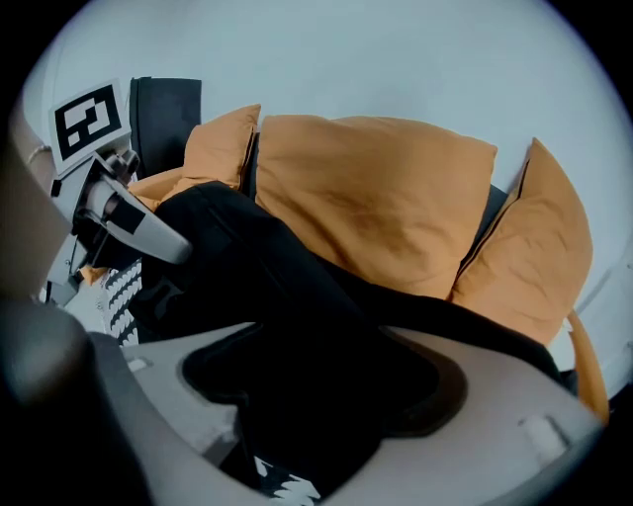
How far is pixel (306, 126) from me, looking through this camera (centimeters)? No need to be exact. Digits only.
23

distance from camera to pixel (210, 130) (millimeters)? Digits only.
394

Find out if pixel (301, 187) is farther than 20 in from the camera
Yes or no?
No.

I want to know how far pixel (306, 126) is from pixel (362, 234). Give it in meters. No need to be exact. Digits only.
0.23

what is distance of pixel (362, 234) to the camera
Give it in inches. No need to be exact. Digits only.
9

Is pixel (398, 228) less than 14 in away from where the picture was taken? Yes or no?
Yes.

